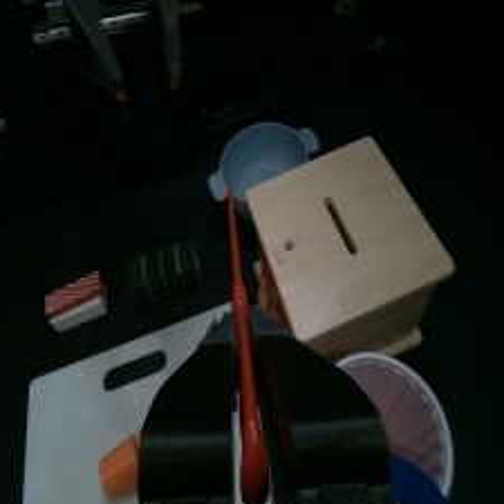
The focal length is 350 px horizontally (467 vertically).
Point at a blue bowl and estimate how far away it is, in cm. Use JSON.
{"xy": [269, 153], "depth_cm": 51.6}
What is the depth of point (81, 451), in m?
0.406
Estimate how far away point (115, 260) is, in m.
0.523
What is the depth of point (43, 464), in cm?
40.6
